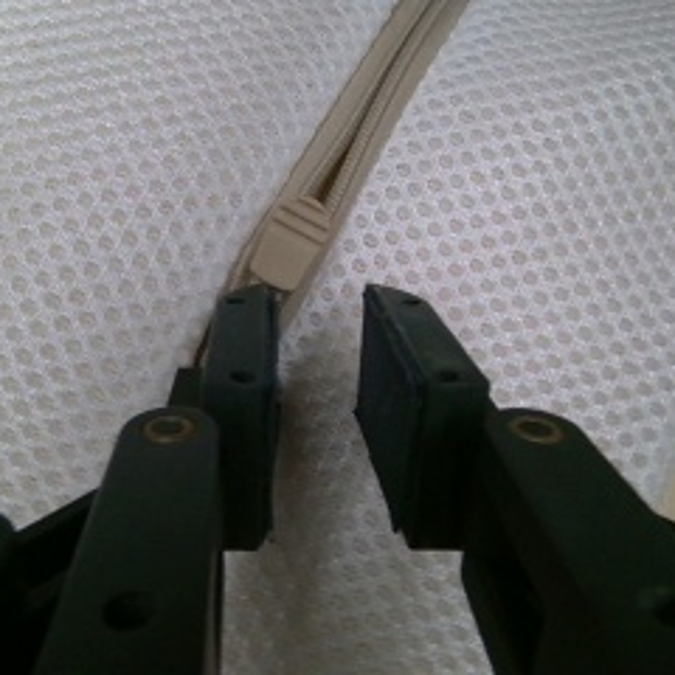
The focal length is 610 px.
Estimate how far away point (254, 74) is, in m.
0.12
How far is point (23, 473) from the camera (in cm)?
10.1
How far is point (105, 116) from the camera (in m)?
0.12
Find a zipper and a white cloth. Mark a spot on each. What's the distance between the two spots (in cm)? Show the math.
Zipper: pixel (299, 229), depth ≈ 11.5 cm
White cloth: pixel (9, 164), depth ≈ 11.6 cm
Gap in the image plane ≈ 5.7 cm
Depth gap = 11.6 - 11.5 = 0.1 cm
Distance = √(gap in the image plane² + depth gap²) = √(5.7² + 0.1²) = 5.7 cm
